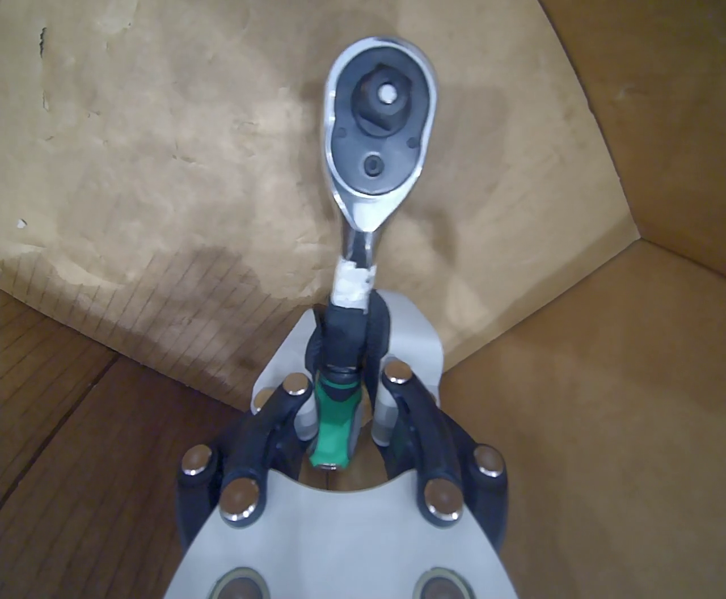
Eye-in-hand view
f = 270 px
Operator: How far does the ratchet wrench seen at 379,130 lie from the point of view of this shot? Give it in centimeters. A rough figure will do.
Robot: Around 8 centimeters.
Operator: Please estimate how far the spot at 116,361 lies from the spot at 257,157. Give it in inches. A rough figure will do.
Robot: Around 5 inches.
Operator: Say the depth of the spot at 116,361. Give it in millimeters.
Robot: Around 147 millimeters.
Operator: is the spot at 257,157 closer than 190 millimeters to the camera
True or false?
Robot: True.
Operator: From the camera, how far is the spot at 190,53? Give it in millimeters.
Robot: Around 81 millimeters.
